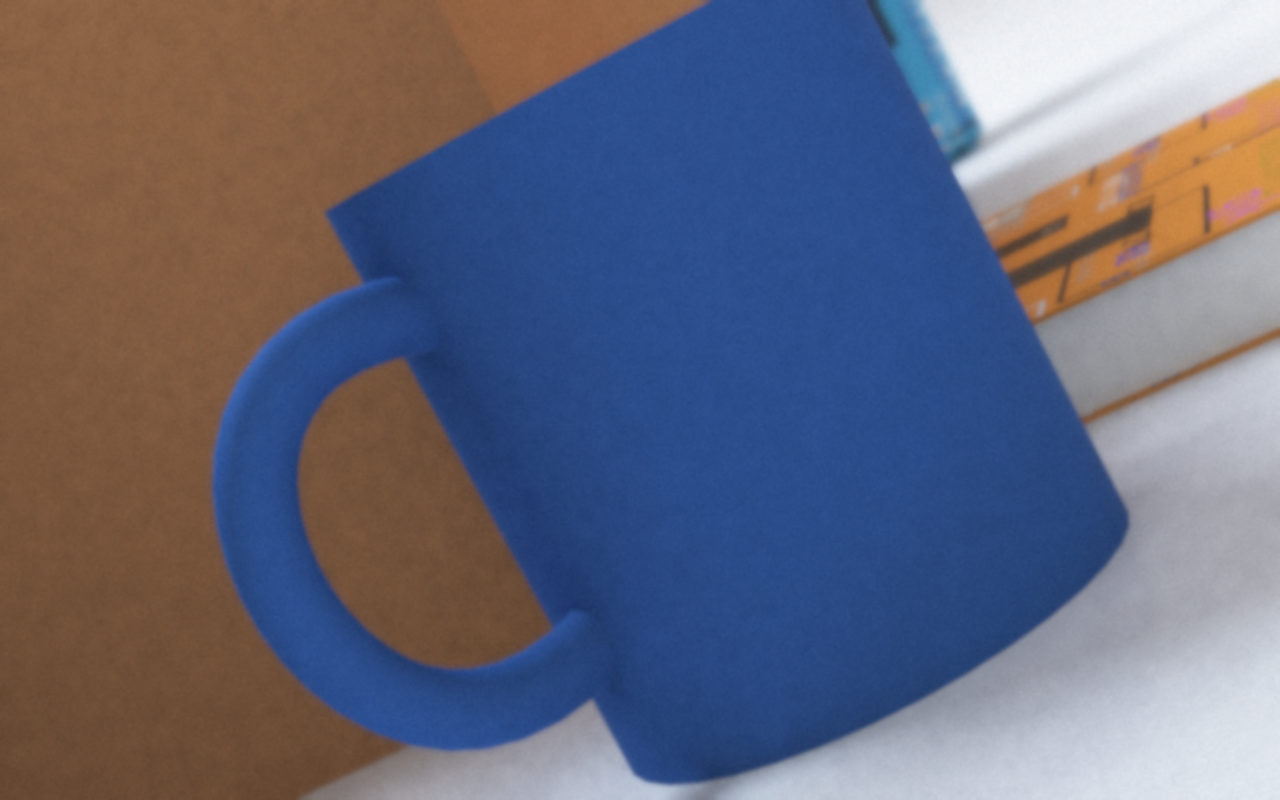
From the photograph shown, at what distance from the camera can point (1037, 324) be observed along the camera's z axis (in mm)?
362

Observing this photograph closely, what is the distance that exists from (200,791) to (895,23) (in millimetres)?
495

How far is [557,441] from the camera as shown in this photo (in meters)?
0.28

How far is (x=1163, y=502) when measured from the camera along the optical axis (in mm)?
301

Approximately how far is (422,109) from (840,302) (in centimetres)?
11.5

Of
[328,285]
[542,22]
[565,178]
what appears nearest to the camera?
[565,178]

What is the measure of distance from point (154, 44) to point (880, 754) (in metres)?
0.18

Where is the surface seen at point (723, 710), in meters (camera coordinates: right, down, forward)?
(0.010, 0.038, 0.281)

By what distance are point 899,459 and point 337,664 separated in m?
0.07

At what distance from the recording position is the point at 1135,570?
0.28m

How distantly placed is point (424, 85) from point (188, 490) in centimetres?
8.0

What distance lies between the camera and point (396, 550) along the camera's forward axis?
38.3cm

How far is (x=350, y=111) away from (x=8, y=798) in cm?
13.8

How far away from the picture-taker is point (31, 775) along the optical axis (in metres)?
0.40

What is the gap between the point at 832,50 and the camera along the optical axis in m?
0.28

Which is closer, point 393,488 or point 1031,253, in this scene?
point 393,488

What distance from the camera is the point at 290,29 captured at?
0.37 metres

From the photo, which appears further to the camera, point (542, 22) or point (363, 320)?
point (542, 22)

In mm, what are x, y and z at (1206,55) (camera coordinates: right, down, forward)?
(185, -113, 757)

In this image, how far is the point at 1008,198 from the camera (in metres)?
0.67

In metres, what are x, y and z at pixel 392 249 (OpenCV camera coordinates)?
(-0.030, -0.018, 0.282)

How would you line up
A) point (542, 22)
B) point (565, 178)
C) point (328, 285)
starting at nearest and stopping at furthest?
point (565, 178)
point (328, 285)
point (542, 22)

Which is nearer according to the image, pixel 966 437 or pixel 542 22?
pixel 966 437
